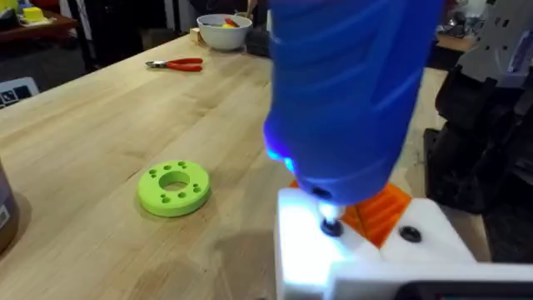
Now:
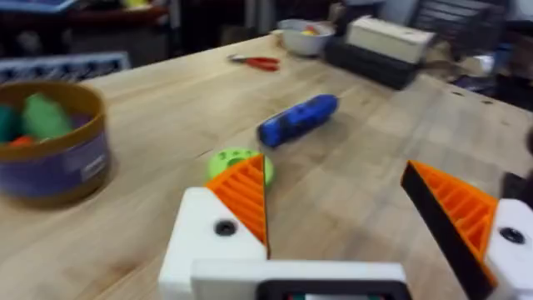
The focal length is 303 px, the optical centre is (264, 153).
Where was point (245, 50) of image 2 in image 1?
[165, 54]
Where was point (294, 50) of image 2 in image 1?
[215, 46]
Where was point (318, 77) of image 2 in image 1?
[244, 71]
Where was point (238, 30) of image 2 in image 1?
[158, 33]
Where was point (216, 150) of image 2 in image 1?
[144, 169]
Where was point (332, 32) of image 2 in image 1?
[250, 22]
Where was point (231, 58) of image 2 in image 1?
[150, 65]
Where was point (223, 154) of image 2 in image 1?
[153, 172]
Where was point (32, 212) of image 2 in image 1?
out of view
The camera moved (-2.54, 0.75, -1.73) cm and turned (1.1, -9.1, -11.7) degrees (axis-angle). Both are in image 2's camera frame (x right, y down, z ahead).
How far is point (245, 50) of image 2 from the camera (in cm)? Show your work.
Match in image 1: (165, 54)
Lens distortion: small
With the camera's turn undone = (165, 54) rotated by (-1.1, 9.1, 11.7) degrees = (237, 51)
Shift in x = 237 - 245 = -8 px, too small to triangulate
Depth by eye ~ 84.2 cm
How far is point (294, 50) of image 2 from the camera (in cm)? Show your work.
Match in image 1: (215, 46)
Lens distortion: small
With the camera's turn undone = (215, 46) rotated by (-1.1, 9.1, 11.7) degrees = (285, 50)
Shift in x = 285 - 294 = -9 px, too small to triangulate
Depth by eye ~ 85.9 cm
